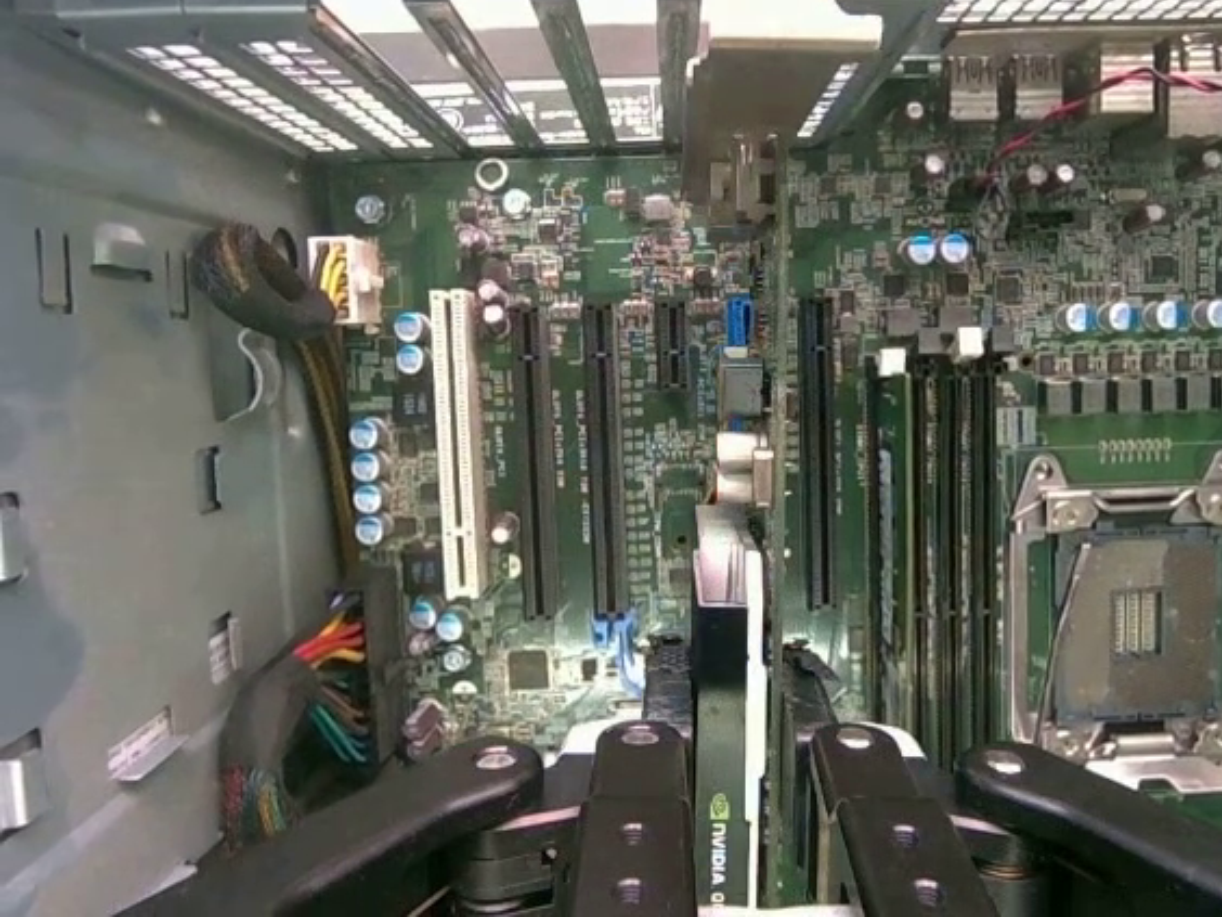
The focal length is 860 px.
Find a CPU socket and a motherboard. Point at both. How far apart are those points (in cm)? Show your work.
CPU socket: pixel (1138, 634), depth ≈ 25.4 cm
Motherboard: pixel (984, 386), depth ≈ 24.6 cm
Difference across the image ≈ 8.9 cm
Depth difference = 25.4 − 24.6 = 0.8 cm
Total distance = √(difference across the image² + depth difference²) = √(8.9² + 0.8²) = 8.9 cm
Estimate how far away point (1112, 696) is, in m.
0.255
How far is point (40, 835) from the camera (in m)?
0.136
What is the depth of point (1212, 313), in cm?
24.2
